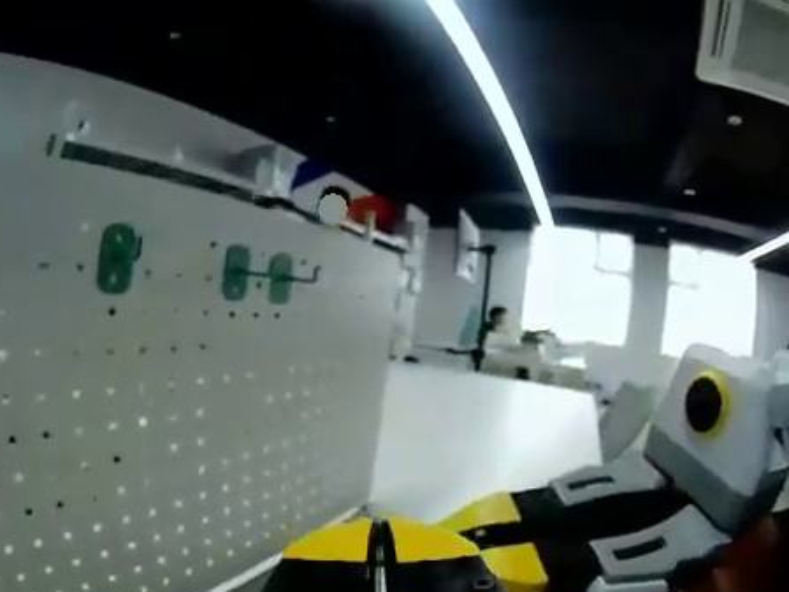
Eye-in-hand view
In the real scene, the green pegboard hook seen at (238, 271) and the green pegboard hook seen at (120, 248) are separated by 4.1in, point to point.
